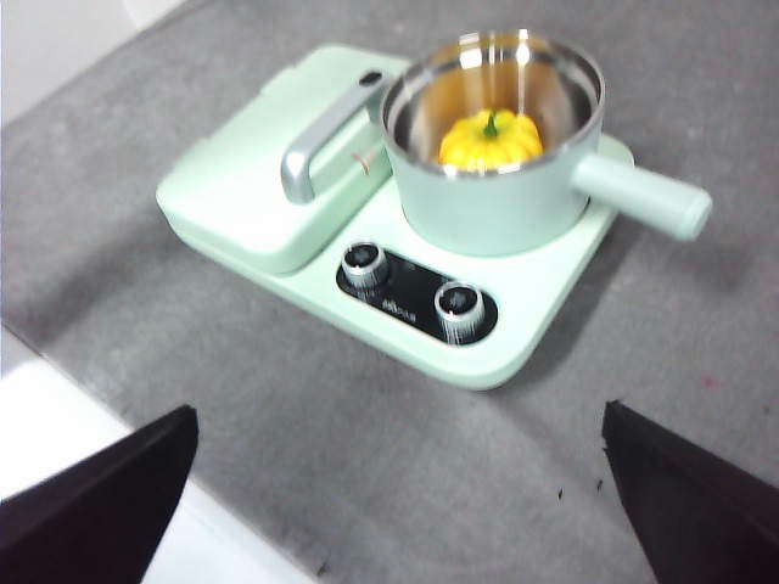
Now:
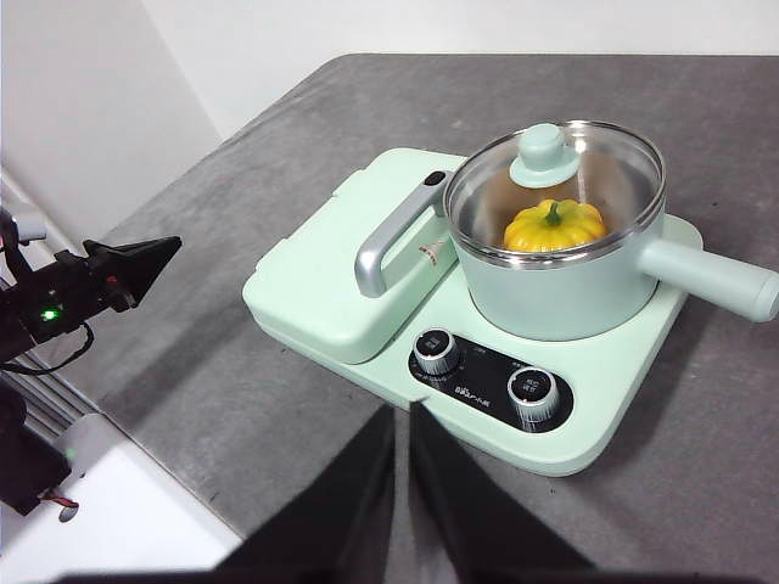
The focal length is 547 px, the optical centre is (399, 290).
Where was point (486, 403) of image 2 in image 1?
[412, 317]
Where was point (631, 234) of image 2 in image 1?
[566, 149]
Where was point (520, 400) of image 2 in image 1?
[446, 315]
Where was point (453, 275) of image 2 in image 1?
[385, 187]
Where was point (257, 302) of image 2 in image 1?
[172, 207]
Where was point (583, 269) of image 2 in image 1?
[517, 184]
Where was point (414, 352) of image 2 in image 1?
[342, 265]
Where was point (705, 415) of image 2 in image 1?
[620, 334]
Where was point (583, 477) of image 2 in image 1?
[502, 391]
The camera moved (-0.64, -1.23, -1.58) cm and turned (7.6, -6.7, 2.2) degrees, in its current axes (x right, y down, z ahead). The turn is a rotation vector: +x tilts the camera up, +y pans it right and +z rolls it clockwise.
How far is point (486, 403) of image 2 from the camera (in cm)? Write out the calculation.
Same point in image 1: (412, 317)
Lens distortion: small
Corrected for the turn = (412, 317) rotated by (-7.6, 6.7, -2.2) degrees = (480, 390)
Shift in y = 390 - 403 = -13 px
Pixels from centre = 390 - 290 = 100 px
Depth = (focal length · move down - pixels from centre · move ahead) / shift = (547 · (-1.23) - 100 · (-1.58)) / (-13) = (-672.81 - (-158)) / (-13) = -514.81 / (-13) = 39.6 cm
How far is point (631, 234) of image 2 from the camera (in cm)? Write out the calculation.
Same point in image 1: (566, 149)
Lens distortion: small
Corrected for the turn = (566, 149) rotated by (-7.6, 6.7, -2.2) degrees = (629, 212)
Shift in y = 212 - 234 = -22 px
Pixels from centre = 212 - 290 = -78 px
Depth = (focal length · move down - pixels from centre · move ahead) / shift = (547 · (-1.23) - (-78) · (-1.58)) / (-22) = (-672.81 - 123.24) / (-22) = -796.05 / (-22) = 36.2 cm
